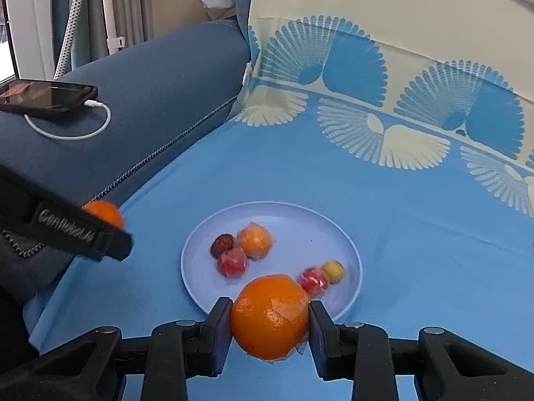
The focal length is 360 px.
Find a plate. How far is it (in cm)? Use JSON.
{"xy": [307, 238], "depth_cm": 45.2}
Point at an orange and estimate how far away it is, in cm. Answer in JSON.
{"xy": [269, 314], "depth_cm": 12.4}
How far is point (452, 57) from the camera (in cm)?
58.3
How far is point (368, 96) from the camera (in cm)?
68.4
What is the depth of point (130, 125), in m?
0.456
